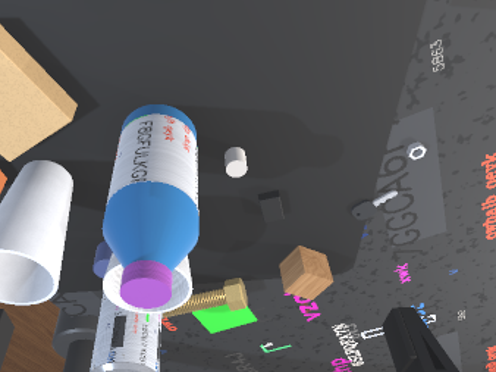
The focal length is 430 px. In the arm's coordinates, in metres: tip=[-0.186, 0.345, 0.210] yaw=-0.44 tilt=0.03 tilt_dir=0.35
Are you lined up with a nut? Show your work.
Nut: at (417, 153)
Where the gripper would land: (193, 3)
Offset right in the image ≈ 0.198 m
Offset up in the image ≈ -0.121 m
Image right, in the arm's axes = (cos(yaw), sin(yaw)) = (cos(-0.44), sin(-0.44)) = (0.905, -0.426)
Image up, in the arm's axes = (-sin(yaw), cos(yaw)) = (0.426, 0.905)
Move = offset right × image right + offset up × image up = 0.198 × (0.905, -0.426) + (-0.121) × (0.426, 0.905) = (0.128, -0.194) m
Target = tip + move = (-0.186, 0.345) + (0.128, -0.194) = (-0.058, 0.151) m
Distance to move = √(0.128² + (-0.194)²) = 0.232 m
Lined up (within 0.02 m)? 0.232 ≥ 0.02, so no
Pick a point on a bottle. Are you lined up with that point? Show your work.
Bottle: at (153, 202)
Where the gripper would land: (193, 3)
Offset right in the image ≈ -0.026 m
Offset up in the image ≈ -0.075 m
Image right, in the arm's axes = (cos(yaw), sin(yaw)) = (cos(-0.44), sin(-0.44)) = (0.905, -0.426)
Image up, in the arm's axes = (-sin(yaw), cos(yaw)) = (0.426, 0.905)
Move = offset right × image right + offset up × image up = -0.026 × (0.905, -0.426) + (-0.075) × (0.426, 0.905) = (-0.055, -0.057) m
Target = tip + move = (-0.186, 0.345) + (-0.055, -0.057) = (-0.241, 0.288) m
Distance to move = √((-0.055)² + (-0.057)²) = 0.079 m
Lined up (within 0.02 m)? 0.079 ≥ 0.02, so no
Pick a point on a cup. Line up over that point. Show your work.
Cup: at (27, 234)
Where the gripper would land: (193, 3)
Offset right in the image ≈ -0.120 m
Offset up in the image ≈ -0.123 m
Image right, in the arm's axes = (cos(yaw), sin(yaw)) = (cos(-0.44), sin(-0.44)) = (0.905, -0.426)
Image up, in the arm's axes = (-sin(yaw), cos(yaw)) = (0.426, 0.905)
Move = offset right × image right + offset up × image up = -0.120 × (0.905, -0.426) + (-0.123) × (0.426, 0.905) = (-0.161, -0.060) m
Target = tip + move = (-0.186, 0.345) + (-0.161, -0.060) = (-0.347, 0.285) m
Distance to move = √((-0.161)² + (-0.060)²) = 0.172 m
Already lined up (within 0.02 m)? 0.172 ≥ 0.02, so no
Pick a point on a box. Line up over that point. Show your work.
Box: at (0, 93)
Where the gripper would land: (193, 3)
Offset right in the image ≈ -0.136 m
Offset up in the image ≈ -0.052 m
Image right, in the arm's axes = (cos(yaw), sin(yaw)) = (cos(-0.44), sin(-0.44)) = (0.905, -0.426)
Image up, in the arm's axes = (-sin(yaw), cos(yaw)) = (0.426, 0.905)
Move = offset right × image right + offset up × image up = -0.136 × (0.905, -0.426) + (-0.052) × (0.426, 0.905) = (-0.145, 0.011) m
Target = tip + move = (-0.186, 0.345) + (-0.145, 0.011) = (-0.331, 0.356) m
Distance to move = √((-0.145)² + 0.011²) = 0.145 m
Already lined up (within 0.02 m)? 0.145 ≥ 0.02, so no
